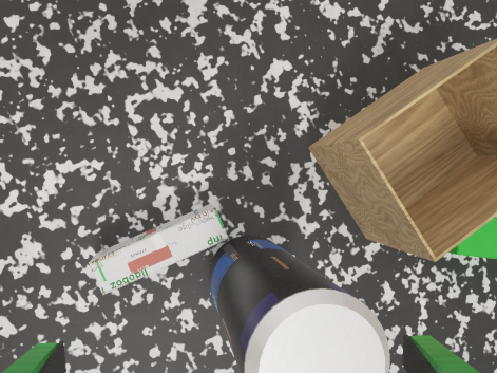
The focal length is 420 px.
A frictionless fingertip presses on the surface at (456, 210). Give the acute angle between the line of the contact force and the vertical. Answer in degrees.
90
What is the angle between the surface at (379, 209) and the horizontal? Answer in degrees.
90
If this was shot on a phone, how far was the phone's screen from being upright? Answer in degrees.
79
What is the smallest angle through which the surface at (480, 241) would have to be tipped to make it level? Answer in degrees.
0
